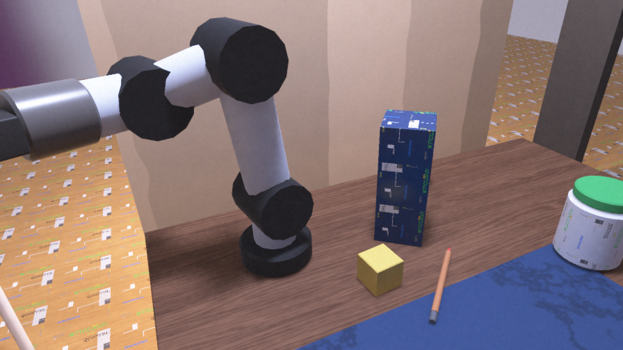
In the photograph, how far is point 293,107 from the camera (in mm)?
787

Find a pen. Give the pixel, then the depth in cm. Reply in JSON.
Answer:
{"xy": [440, 287], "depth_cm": 51.3}

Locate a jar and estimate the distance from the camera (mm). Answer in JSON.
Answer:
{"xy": [592, 224], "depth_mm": 513}

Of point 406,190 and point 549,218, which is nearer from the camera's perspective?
point 406,190

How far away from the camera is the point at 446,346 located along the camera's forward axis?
44.5cm

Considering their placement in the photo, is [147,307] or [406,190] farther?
[147,307]

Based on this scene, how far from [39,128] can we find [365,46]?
597mm

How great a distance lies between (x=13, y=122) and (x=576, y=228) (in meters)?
0.645

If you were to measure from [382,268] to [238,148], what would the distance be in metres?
0.231

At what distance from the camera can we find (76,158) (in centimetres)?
242.9

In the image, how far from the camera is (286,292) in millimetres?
527

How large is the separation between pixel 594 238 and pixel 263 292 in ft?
1.431

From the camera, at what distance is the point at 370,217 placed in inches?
26.41

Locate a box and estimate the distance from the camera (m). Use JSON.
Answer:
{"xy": [404, 176], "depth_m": 0.551}

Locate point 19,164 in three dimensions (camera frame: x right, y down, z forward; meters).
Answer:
(-1.737, -0.064, 2.386)

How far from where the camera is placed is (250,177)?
496mm

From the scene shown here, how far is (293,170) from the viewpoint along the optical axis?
2.790ft

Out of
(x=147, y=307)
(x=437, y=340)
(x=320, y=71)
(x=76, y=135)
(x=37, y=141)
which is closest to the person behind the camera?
(x=37, y=141)

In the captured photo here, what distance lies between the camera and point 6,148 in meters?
0.343

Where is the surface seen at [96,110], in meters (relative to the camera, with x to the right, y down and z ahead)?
(-0.211, -0.063, 0.393)

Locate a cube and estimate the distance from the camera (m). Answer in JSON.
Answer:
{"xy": [379, 269], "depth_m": 0.498}
